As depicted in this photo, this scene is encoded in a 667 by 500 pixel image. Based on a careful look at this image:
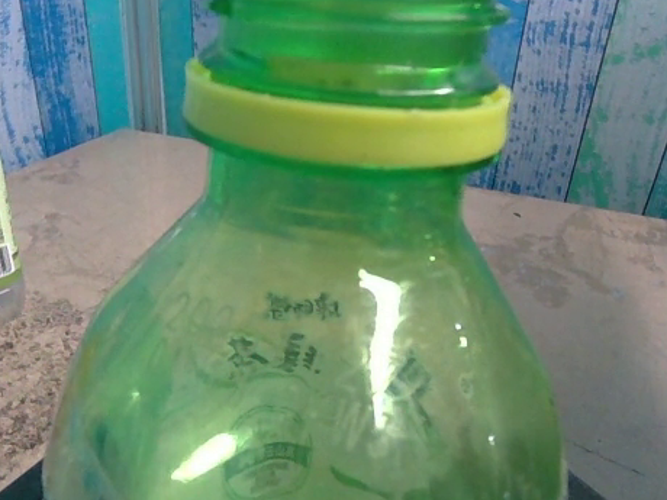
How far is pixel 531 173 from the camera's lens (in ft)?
2.184

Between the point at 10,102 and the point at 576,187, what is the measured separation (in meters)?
0.631

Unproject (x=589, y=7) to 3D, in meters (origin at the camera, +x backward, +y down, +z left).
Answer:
(-0.577, -0.242, -0.255)

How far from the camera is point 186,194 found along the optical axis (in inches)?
21.86

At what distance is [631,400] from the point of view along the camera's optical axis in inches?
13.11

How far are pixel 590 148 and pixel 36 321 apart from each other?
0.571 meters

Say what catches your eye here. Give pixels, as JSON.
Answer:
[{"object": "yellow ring", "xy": [348, 129]}]

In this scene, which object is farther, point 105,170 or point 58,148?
point 58,148

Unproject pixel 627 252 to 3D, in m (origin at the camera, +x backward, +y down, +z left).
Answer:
(-0.506, 0.002, -0.254)

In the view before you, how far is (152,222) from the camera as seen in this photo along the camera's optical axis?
49.5 cm

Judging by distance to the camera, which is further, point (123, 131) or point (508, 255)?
point (123, 131)

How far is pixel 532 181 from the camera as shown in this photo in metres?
0.669

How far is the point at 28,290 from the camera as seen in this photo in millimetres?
382

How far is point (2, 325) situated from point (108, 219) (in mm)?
165

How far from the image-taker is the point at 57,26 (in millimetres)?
621

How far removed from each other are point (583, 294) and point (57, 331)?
0.372m

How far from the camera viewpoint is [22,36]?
579 mm

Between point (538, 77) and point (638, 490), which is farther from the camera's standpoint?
point (538, 77)
